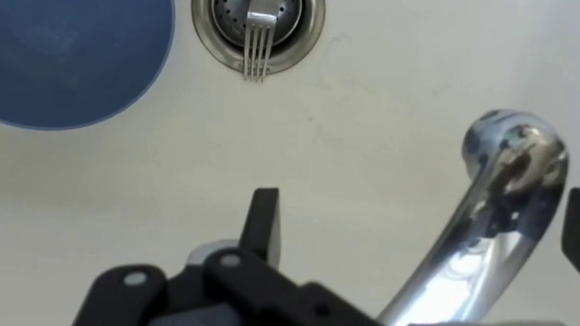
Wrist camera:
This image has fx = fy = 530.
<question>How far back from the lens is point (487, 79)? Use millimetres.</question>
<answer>490 mm.</answer>
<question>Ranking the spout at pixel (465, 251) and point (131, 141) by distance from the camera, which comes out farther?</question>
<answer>Point (131, 141).</answer>
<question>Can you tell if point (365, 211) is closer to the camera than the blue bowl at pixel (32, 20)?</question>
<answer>No.</answer>
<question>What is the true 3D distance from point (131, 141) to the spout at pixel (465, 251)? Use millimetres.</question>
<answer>365 mm.</answer>
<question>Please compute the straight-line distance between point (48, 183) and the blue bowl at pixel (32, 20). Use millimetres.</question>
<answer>130 mm.</answer>
